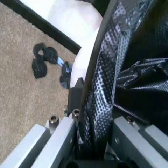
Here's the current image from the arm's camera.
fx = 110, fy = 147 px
Query: Depth check: is point x=49, y=55 in front of point x=85, y=11 from the camera's point of view?
Result: no
Query: Range to point x=163, y=145, in cm? A rough figure will do.
Result: ~7 centimetres
Query: quick q: point x=50, y=81 farther from cam than point x=2, y=144?
Result: yes
